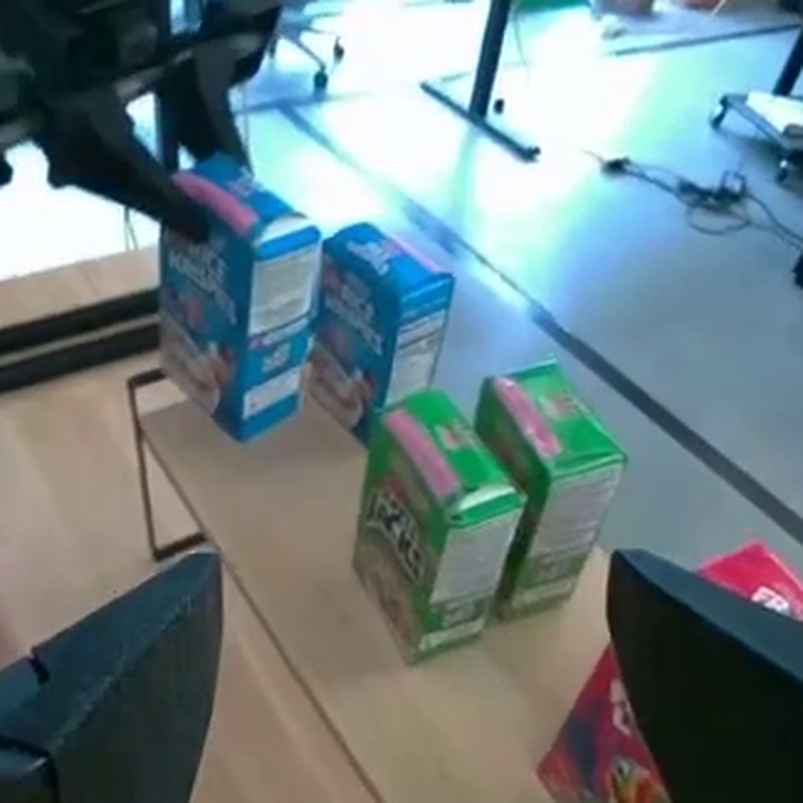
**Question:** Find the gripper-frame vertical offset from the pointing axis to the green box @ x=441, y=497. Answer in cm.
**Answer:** 8.3 centimeters down

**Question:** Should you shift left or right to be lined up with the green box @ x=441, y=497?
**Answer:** Right

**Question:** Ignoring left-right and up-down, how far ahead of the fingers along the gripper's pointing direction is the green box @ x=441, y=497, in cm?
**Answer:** Around 21.3 centimeters

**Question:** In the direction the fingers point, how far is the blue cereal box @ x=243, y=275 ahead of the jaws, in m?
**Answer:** Around 0.263 meters

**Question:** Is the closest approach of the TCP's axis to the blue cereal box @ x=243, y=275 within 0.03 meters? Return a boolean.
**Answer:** False

